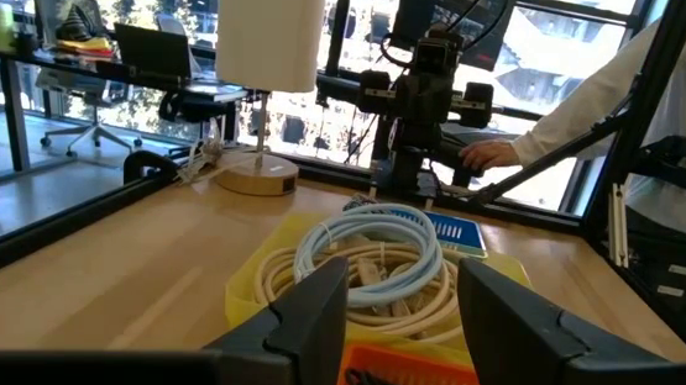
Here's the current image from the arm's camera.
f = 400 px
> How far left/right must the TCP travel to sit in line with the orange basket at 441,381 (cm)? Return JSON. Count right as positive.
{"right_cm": 4.2}
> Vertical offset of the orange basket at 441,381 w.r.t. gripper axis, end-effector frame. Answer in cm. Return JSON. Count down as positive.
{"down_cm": 15.1}
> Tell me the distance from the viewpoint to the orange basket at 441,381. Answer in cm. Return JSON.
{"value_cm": 27.2}
